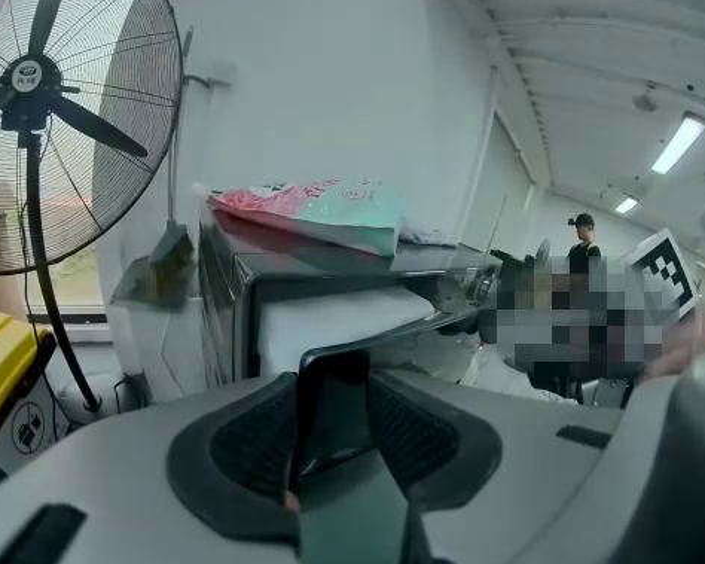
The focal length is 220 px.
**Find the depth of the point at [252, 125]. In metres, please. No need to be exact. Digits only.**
0.62

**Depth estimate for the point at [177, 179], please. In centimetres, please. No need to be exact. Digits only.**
55

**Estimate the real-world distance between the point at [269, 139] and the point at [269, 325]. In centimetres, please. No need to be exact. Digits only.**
81

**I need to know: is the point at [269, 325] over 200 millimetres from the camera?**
No

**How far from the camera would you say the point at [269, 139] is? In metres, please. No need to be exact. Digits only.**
0.69

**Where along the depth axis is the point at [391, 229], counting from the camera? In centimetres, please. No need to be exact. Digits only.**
20

